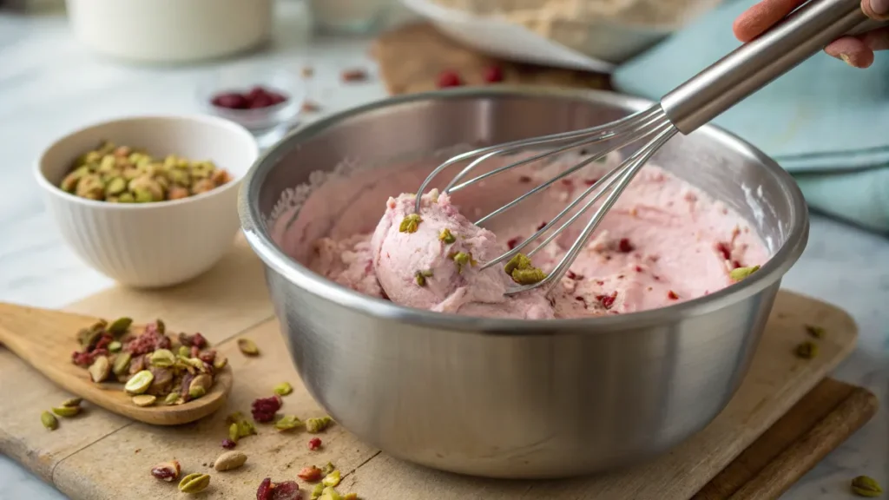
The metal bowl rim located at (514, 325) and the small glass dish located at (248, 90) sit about 50.3 cm from each other.
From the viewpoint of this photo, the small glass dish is 100.8 cm away.
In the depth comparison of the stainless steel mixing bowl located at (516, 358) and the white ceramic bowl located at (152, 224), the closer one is the stainless steel mixing bowl.
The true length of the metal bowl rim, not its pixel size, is 22.5 cm.
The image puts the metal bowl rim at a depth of 55.1 cm.
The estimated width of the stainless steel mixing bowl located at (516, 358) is 19.8 cm.
